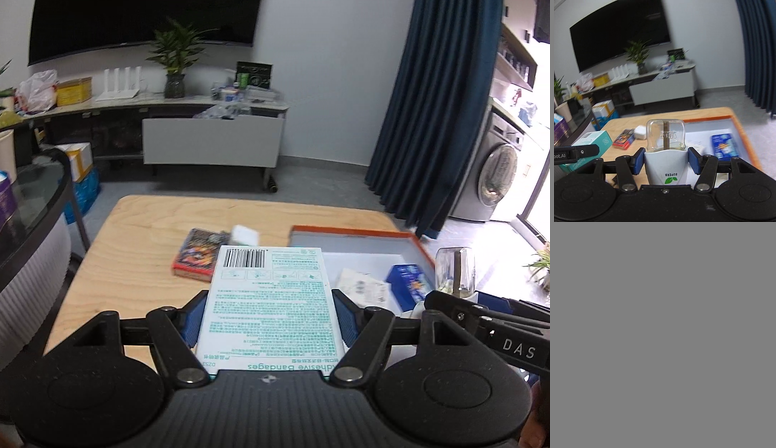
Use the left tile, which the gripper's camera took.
Which would the camera see as farther away: the small white block at (x=244, y=235) or the blue curtain at (x=440, y=108)?
a. the small white block
b. the blue curtain
Answer: b.
closest to cam between the TV stand at (x=211, y=139) and the white paper packet at (x=365, y=287)?
a. the TV stand
b. the white paper packet
Answer: b.
Estimate the camera's range to the wooden table at (x=129, y=289).
a. 11.5 cm
b. 18.7 cm
c. 7.0 cm
d. 30.6 cm
Answer: d.
Report the depth value at the red card box at (x=197, y=256).
a. 35.2 cm
b. 263.0 cm
c. 134.5 cm
d. 68.8 cm
Answer: a.
Is pixel (x=84, y=80) located more distant from the camera compared to pixel (x=472, y=316)?
a. Yes
b. No
Answer: a.
Please give distance of the small white block at (x=244, y=235) from pixel (x=84, y=80).
a. 140.9 cm
b. 87.4 cm
Answer: a.
Tell me the distance from the viewpoint to pixel (x=186, y=128).
a. 169.2 cm
b. 61.8 cm
c. 102.2 cm
d. 280.0 cm
Answer: c.
How far is pixel (x=183, y=88) from me, looking through this camera?
a. 114.4 cm
b. 81.6 cm
Answer: a.
